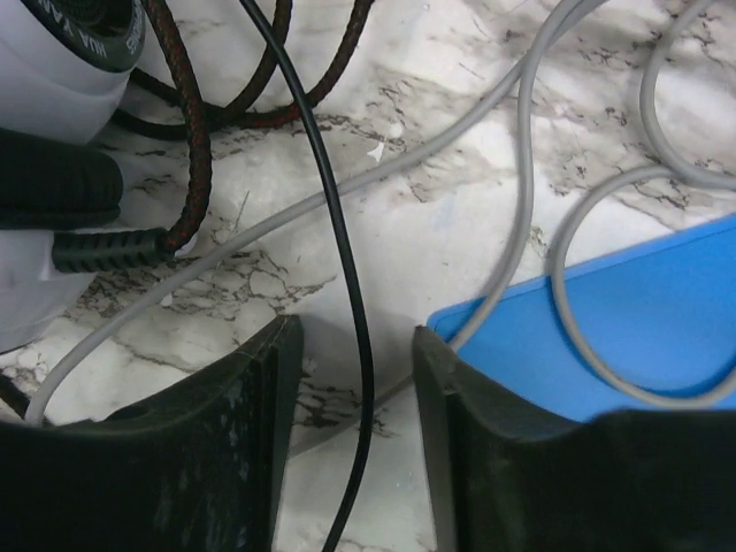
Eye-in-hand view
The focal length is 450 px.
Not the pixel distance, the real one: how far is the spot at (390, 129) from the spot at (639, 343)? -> I'd say 0.109 m.
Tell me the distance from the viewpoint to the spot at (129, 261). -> Around 0.096 m.
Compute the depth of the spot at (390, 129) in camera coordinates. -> It's roughly 0.148 m from the lens.
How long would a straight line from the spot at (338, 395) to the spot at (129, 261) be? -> 0.085 m or so.
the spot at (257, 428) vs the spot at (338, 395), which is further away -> My answer is the spot at (338, 395).
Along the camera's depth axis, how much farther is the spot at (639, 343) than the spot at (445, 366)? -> Close to 0.044 m.
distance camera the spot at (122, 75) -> Its depth is about 0.105 m.
